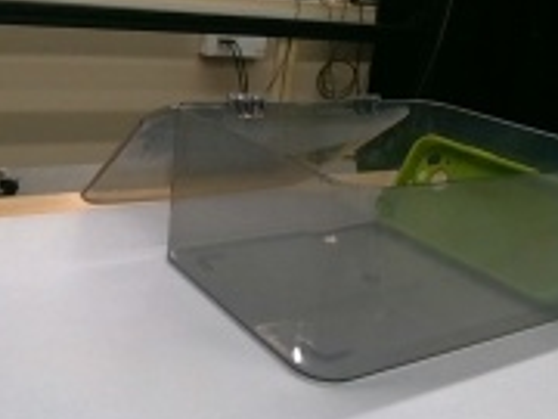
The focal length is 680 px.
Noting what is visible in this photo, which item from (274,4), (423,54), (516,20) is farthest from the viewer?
(274,4)

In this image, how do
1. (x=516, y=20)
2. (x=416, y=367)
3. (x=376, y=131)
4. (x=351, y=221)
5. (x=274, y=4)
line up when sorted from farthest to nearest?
(x=274, y=4), (x=516, y=20), (x=376, y=131), (x=416, y=367), (x=351, y=221)

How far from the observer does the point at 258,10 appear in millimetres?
1591

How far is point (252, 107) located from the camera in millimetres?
441

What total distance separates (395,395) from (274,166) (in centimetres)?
12.0

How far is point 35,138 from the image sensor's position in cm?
147.0

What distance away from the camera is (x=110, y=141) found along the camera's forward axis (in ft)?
5.188

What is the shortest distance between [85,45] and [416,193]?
130.2cm

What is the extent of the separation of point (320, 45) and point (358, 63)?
0.396 ft

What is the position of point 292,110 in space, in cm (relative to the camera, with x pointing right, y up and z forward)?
(0.8, 6.8, 46.4)

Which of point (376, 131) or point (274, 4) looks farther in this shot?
point (274, 4)

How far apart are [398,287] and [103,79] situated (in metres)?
1.320

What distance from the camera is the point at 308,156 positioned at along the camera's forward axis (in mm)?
488

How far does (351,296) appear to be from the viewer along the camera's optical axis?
30.3cm

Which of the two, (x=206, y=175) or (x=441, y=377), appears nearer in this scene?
(x=441, y=377)

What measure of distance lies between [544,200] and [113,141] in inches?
52.92

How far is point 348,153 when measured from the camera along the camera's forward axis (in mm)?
511

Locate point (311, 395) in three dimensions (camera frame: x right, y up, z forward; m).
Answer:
(0.014, -0.084, 0.308)

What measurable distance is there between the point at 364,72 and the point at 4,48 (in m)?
0.889

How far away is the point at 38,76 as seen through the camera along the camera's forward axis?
142.2 centimetres

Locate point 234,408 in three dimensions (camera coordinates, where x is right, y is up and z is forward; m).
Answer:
(-0.020, -0.086, 0.290)

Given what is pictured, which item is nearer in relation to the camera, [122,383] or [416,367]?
[122,383]

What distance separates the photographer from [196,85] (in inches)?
65.29
